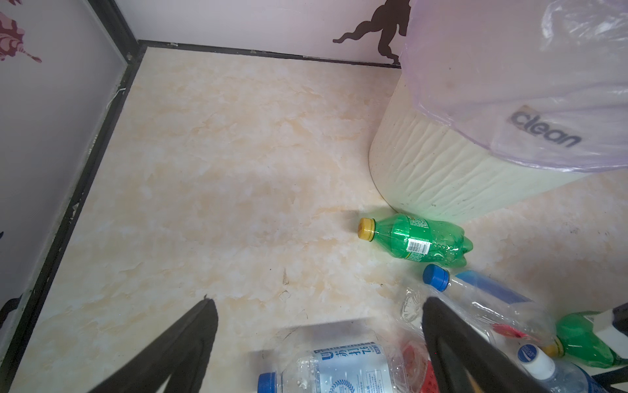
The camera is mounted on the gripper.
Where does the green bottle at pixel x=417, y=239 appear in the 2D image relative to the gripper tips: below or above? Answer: above
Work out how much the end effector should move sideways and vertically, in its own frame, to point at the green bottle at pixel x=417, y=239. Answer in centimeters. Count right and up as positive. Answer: (14.1, -10.9)
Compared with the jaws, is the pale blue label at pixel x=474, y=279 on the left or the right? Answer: right
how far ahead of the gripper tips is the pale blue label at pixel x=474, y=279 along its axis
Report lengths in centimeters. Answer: 16.9
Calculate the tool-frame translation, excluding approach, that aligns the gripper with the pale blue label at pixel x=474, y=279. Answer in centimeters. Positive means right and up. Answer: (23.5, -17.3)
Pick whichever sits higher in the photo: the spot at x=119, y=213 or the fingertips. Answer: the spot at x=119, y=213
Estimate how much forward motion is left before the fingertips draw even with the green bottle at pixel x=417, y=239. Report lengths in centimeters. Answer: 17.8
